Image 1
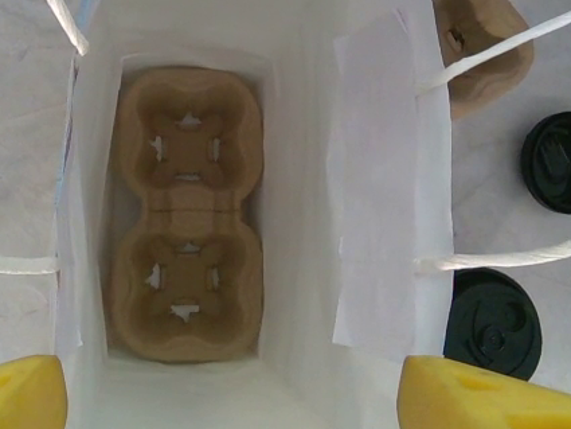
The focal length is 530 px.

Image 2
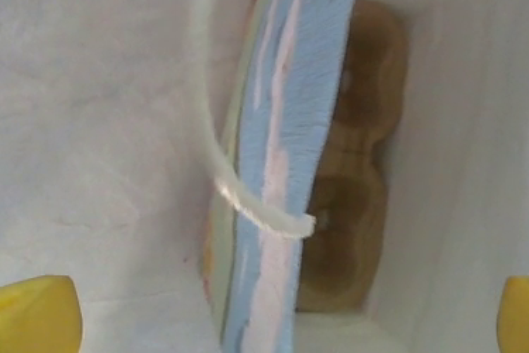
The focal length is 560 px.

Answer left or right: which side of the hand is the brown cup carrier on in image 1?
left
